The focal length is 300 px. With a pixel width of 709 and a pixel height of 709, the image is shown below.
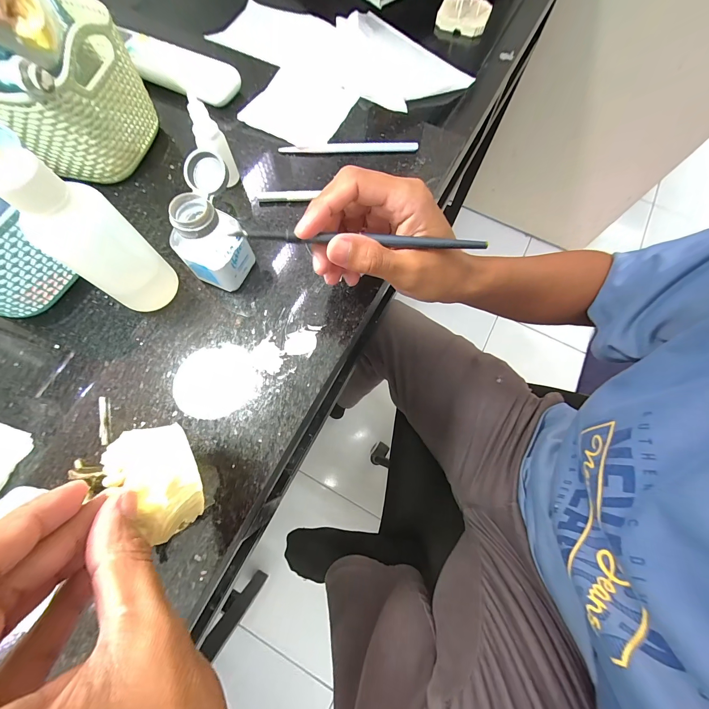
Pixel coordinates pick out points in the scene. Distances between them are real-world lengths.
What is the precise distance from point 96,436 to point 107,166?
23.3 centimetres

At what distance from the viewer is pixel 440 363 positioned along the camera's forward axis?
19.50 inches

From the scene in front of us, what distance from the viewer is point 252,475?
0.21 m

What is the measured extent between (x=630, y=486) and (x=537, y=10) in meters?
0.71

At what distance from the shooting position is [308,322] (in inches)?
9.85

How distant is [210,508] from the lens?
207mm

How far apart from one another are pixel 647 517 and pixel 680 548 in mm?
22

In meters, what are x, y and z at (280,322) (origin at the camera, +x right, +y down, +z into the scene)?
(-0.061, -0.026, 0.250)

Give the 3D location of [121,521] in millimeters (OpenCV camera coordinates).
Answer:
(-92, 66, 119)

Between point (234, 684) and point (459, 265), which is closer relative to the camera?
point (459, 265)

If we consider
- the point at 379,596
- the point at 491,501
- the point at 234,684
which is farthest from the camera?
the point at 234,684

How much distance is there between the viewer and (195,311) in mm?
251

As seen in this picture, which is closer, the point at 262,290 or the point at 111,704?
the point at 111,704

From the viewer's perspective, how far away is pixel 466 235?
3.829 ft

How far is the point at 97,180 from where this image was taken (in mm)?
277

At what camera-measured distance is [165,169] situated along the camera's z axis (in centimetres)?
29.7

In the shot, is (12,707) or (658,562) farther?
(658,562)

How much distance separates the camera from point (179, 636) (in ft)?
0.34

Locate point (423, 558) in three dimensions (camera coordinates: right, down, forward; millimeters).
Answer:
(112, 333, 492)

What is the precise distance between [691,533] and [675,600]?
0.119ft

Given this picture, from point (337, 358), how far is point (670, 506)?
0.740ft

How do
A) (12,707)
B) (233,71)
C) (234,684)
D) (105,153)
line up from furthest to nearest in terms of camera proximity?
1. (234,684)
2. (233,71)
3. (105,153)
4. (12,707)

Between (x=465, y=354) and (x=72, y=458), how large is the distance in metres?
0.50
